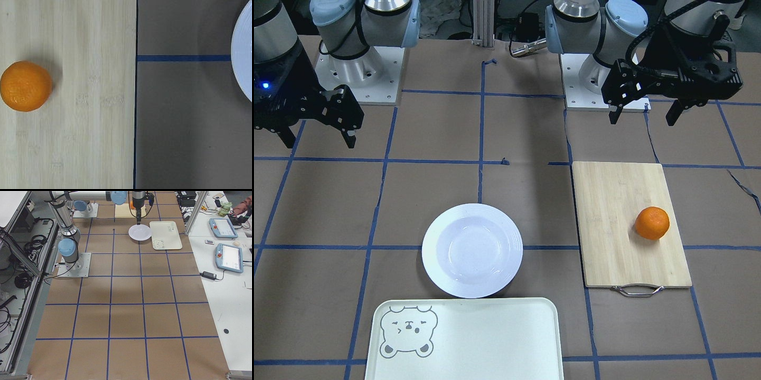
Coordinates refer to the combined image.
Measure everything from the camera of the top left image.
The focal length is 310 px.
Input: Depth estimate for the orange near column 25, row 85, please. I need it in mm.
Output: The orange near column 25, row 85 sits about 427 millimeters away.
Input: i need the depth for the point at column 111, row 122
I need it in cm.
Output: Around 50.3 centimeters.
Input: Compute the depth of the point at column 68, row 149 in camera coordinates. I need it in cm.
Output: The point at column 68, row 149 sits about 50.7 centimeters away.
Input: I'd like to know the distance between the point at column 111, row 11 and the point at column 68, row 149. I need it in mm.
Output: It's about 229 millimeters.
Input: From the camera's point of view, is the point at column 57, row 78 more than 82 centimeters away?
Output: no
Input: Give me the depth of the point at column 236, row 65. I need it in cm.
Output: Its depth is about 47.9 centimeters.
